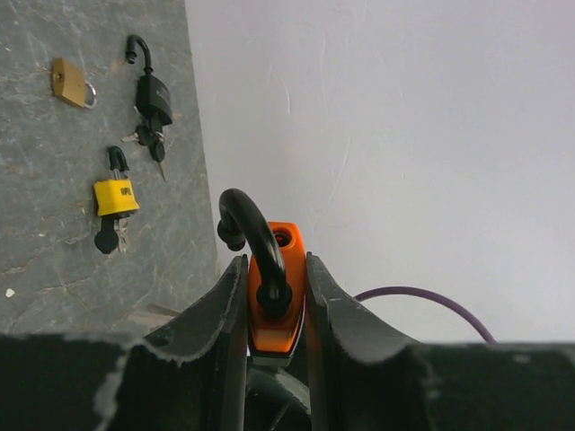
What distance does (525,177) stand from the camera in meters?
0.706

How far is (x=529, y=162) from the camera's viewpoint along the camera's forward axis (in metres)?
0.701

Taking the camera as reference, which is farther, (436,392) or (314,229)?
(314,229)

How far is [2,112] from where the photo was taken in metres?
0.299

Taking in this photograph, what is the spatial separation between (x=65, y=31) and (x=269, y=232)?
38.1 centimetres

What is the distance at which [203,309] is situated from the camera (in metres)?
0.092

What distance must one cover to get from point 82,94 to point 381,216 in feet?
1.796

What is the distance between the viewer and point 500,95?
69.3 centimetres

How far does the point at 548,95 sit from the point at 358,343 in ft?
2.596

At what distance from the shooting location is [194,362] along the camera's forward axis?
5.3cm

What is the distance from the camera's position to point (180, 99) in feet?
2.118

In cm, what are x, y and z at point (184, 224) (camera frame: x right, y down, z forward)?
(-16.3, 1.4, 61.4)

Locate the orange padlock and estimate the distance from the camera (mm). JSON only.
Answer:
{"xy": [278, 335], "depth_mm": 134}

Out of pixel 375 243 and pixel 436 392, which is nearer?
pixel 436 392

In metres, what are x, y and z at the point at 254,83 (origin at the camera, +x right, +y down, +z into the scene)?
(-0.063, -0.253, 0.749)

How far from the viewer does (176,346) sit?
0.228ft

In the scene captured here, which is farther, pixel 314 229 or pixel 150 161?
pixel 314 229

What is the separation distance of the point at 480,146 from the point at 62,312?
2.284 feet
